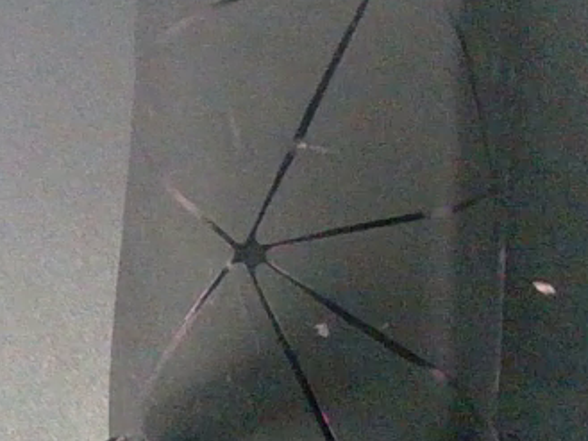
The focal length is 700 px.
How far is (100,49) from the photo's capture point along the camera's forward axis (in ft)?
0.454

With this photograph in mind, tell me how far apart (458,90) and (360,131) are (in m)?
0.014

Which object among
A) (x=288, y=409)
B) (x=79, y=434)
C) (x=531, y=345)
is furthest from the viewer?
(x=79, y=434)

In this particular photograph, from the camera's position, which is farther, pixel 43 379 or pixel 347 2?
pixel 43 379

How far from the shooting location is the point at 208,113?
3.68 inches

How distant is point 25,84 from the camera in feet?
0.480

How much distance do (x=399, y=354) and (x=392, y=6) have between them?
44mm

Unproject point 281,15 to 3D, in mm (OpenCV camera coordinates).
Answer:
(-2, -27, 92)

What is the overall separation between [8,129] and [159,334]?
7.7 cm

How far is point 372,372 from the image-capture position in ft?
0.279

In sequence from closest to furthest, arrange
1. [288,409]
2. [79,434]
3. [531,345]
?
[288,409], [531,345], [79,434]

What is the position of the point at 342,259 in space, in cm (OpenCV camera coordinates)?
(0.6, 0.5, 8.7)

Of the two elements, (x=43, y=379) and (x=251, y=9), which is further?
(x=43, y=379)

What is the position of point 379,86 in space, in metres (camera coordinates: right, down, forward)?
(0.011, -0.017, 0.089)

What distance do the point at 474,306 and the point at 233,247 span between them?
0.033 meters

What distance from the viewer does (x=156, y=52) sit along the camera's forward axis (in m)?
0.099

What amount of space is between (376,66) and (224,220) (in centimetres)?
2.8

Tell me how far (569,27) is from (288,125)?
4.7 centimetres

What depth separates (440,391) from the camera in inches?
3.33

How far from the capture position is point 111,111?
5.40 inches

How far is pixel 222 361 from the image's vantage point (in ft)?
0.294

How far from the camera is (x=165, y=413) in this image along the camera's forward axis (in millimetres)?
92

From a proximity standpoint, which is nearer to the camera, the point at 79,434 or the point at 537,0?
the point at 537,0
